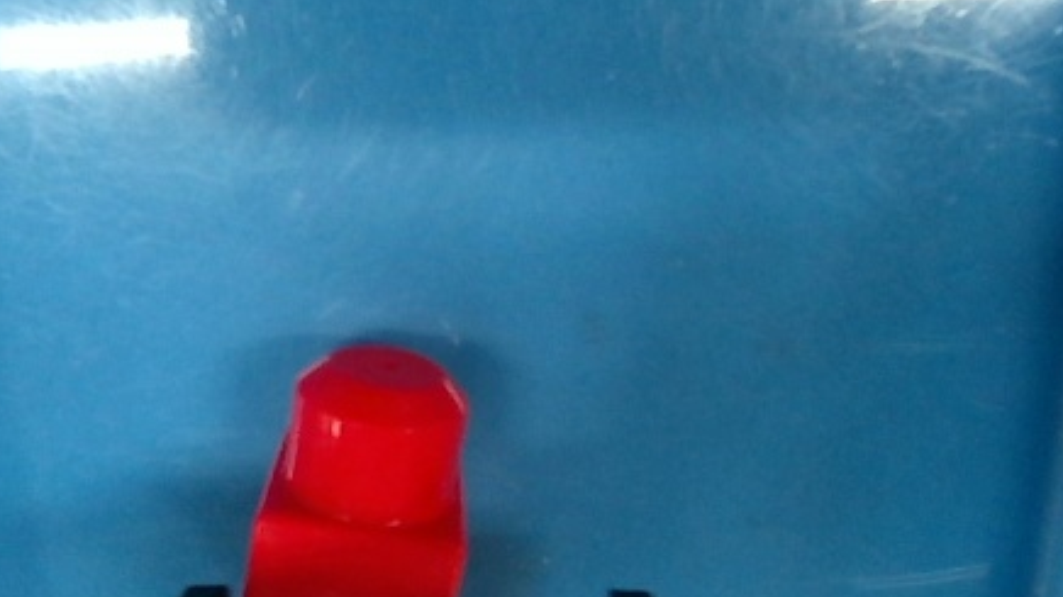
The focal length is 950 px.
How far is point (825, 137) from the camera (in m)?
0.15
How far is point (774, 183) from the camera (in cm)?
15.7
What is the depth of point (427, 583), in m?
0.13
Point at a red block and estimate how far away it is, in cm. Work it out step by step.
Pixel: (362, 527)
Endpoints: (254, 526), (463, 559)
Apparent size = sqrt((463 - 254)**2 + (559 - 526)**2) = 212 px
Real size ~ 3.0 cm
Distance from the camera = focal length * real size / apparent size = 950 * 3.0 / 212 = 13.4 cm
